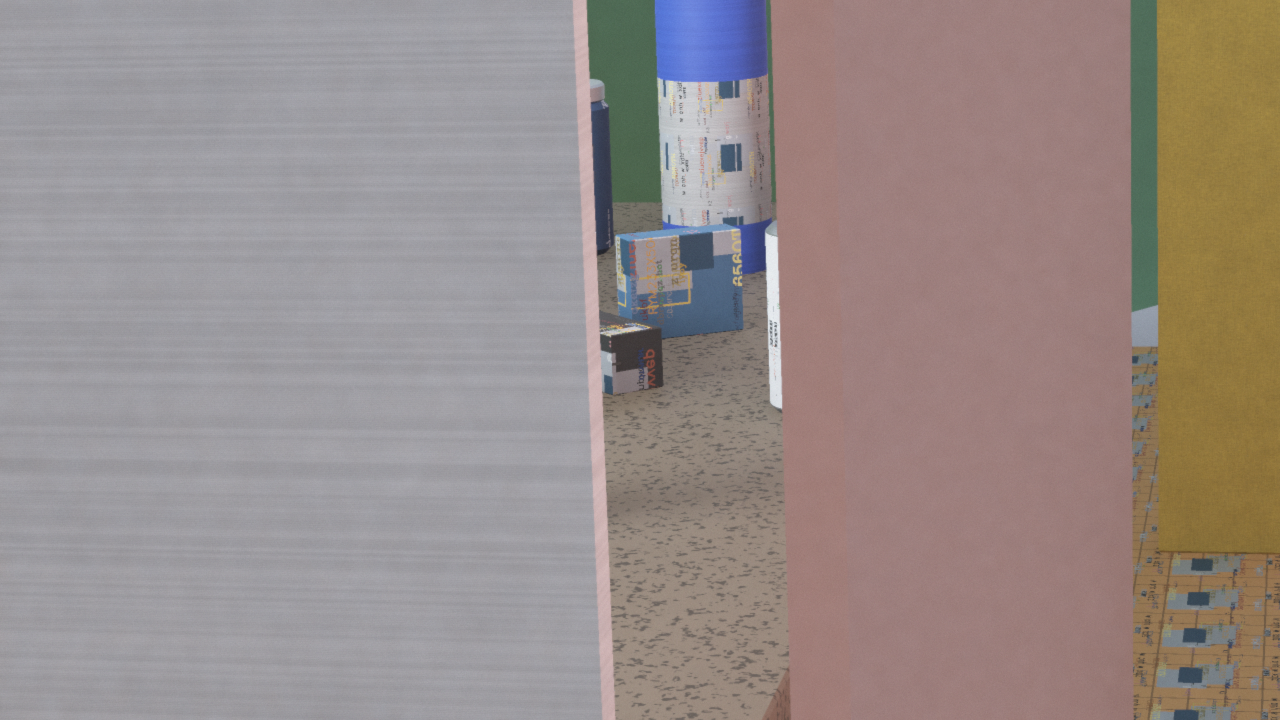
camera to the box located at (x=682, y=279) distance pls
(in cm) Roughly is fine. Say it as you would aloud.
Answer:
two hundred thirty centimetres
depth of pixel (x=696, y=231)
(in cm) Roughly is fine. Say it as you would aloud.
Answer:
two hundred thirty centimetres
Hey, which is nearer the camera, pixel (x=989, y=206) or pixel (x=720, y=277)?
Answer:
pixel (x=989, y=206)
What distance separates pixel (x=618, y=267) from the camera? (in cm) Roughly is fine. Say it as you would aloud.
Answer:
two hundred thirty-one centimetres
